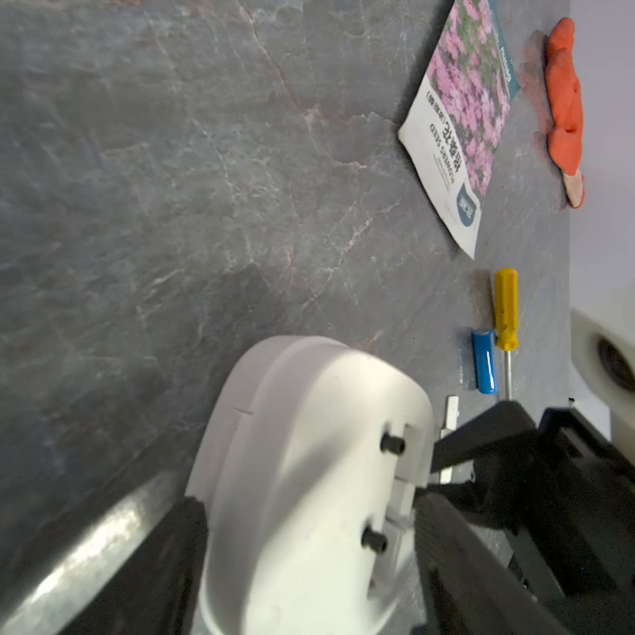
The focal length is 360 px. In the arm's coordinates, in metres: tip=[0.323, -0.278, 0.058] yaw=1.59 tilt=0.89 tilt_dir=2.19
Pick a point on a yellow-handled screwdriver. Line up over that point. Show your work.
Yellow-handled screwdriver: pixel (505, 307)
Spot straight below the gripper: (302, 512)
Gap right in the picture ≈ 0.259 m
Gap up in the picture ≈ 0.051 m
Picture right, in the arm's axes = (cos(yaw), sin(yaw)) = (cos(1.59), sin(1.59)) = (-0.019, 1.000)
Picture up, in the arm's axes = (-sin(yaw), cos(yaw)) = (-1.000, -0.019)
Move = gap right * picture right + gap up * picture up = 0.259 * (-0.019, 1.000) + 0.051 * (-1.000, -0.019) = (-0.056, 0.258) m
Target = tip + move = (0.323, -0.278) + (-0.056, 0.258) = (0.267, -0.020) m
Length of the move = sqrt((-0.056)^2 + 0.258^2) = 0.264 m
Lined up before moving (within 0.02 m)? 0.264 >= 0.02, so no
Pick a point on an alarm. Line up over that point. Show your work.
Alarm: pixel (305, 428)
Spot straight below the gripper: (302, 512)
Gap right in the picture ≈ 0.000 m
Gap up in the picture ≈ 0.021 m
Picture right, in the arm's axes = (cos(yaw), sin(yaw)) = (cos(1.59), sin(1.59)) = (-0.019, 1.000)
Picture up, in the arm's axes = (-sin(yaw), cos(yaw)) = (-1.000, -0.019)
Move = gap right * picture right + gap up * picture up = 0.000 * (-0.019, 1.000) + 0.021 * (-1.000, -0.019) = (-0.021, 0.000) m
Target = tip + move = (0.323, -0.278) + (-0.021, 0.000) = (0.302, -0.278) m
Length of the move = sqrt((-0.021)^2 + 0.000^2) = 0.021 m
Lined up before moving (within 0.02 m)? 0.021 >= 0.02, so no
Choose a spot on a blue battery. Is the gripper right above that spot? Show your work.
Blue battery: pixel (482, 360)
Spot straight below the gripper: (302, 512)
Gap right in the picture ≈ 0.222 m
Gap up in the picture ≈ 0.014 m
Picture right, in the arm's axes = (cos(yaw), sin(yaw)) = (cos(1.59), sin(1.59)) = (-0.019, 1.000)
Picture up, in the arm's axes = (-sin(yaw), cos(yaw)) = (-1.000, -0.019)
Move = gap right * picture right + gap up * picture up = 0.222 * (-0.019, 1.000) + 0.014 * (-1.000, -0.019) = (-0.018, 0.222) m
Target = tip + move = (0.323, -0.278) + (-0.018, 0.222) = (0.305, -0.056) m
Length of the move = sqrt((-0.018)^2 + 0.222^2) = 0.223 m
Lined up (within 0.02 m)? 0.223 >= 0.02, so no
